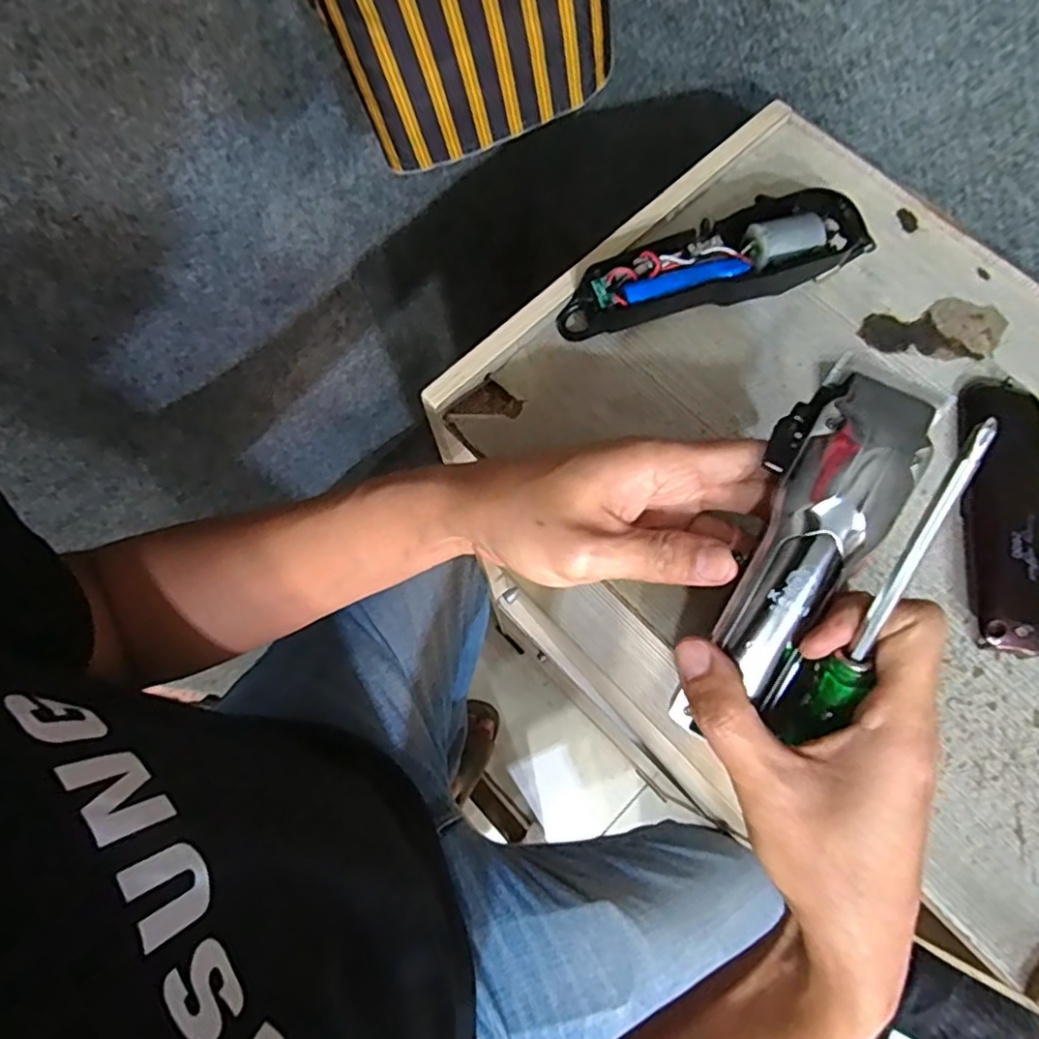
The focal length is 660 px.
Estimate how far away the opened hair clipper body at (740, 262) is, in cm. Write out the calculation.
Edge pixels: (557, 330), (859, 210)
Physical size ≈ 18.4 cm
Apparent size = sqrt((859 - 557)^2 + (330 - 210)^2) = 325 px
Distance = focal length * physical size / apparent size = 660 * 18.4 / 325 = 37.4 cm
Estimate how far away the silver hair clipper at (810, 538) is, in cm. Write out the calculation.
Edge pixels: (924, 399), (755, 707)
Physical size ≈ 14.3 cm
Apparent size = sqrt((924 - 755)^2 + (707 - 399)^2) = 351 px
Distance = focal length * physical size / apparent size = 660 * 14.3 / 351 = 26.9 cm
